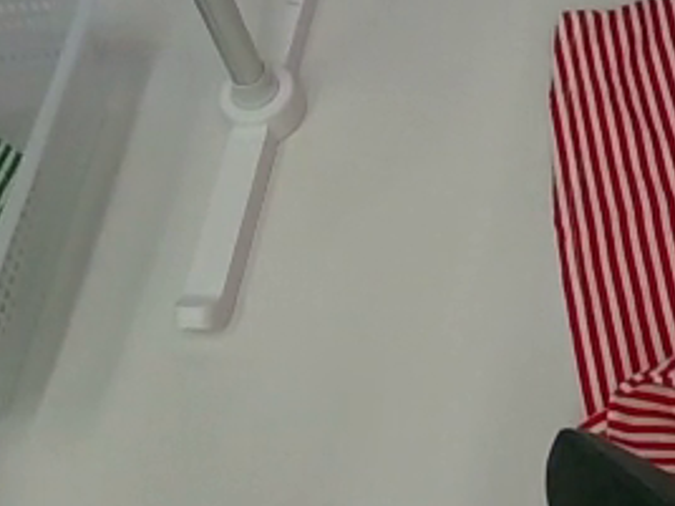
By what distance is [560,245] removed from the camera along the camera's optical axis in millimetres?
602

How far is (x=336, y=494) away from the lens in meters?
0.56

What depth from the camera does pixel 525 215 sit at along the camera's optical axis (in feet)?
2.04

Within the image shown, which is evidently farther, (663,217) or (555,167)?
(555,167)

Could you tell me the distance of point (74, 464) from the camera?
614 millimetres

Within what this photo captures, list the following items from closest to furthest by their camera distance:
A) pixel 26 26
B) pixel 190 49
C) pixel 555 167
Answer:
pixel 555 167, pixel 26 26, pixel 190 49

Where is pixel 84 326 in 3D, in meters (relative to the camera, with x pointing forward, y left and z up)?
(0.670, 0.175, -0.050)

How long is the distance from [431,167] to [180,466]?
25.3cm

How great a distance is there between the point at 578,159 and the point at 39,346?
37.9cm

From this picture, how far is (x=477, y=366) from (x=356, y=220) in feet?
0.45

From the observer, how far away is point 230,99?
2.309 ft

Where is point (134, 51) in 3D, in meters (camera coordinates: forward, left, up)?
(0.804, 0.165, 0.163)

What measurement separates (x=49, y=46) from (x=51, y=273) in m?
0.18

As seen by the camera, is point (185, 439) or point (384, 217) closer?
point (185, 439)

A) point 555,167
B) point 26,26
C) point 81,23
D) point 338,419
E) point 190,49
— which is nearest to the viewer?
point 338,419

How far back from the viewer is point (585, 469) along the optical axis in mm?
135

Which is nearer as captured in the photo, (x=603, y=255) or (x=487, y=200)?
(x=603, y=255)

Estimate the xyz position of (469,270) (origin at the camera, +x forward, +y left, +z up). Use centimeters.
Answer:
(61.1, -8.0, -1.1)

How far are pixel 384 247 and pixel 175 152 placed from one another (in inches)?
7.52

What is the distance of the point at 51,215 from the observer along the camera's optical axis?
696mm

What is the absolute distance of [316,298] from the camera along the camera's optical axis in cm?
63.1

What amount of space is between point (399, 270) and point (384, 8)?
0.23m

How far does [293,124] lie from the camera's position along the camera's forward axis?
2.327ft
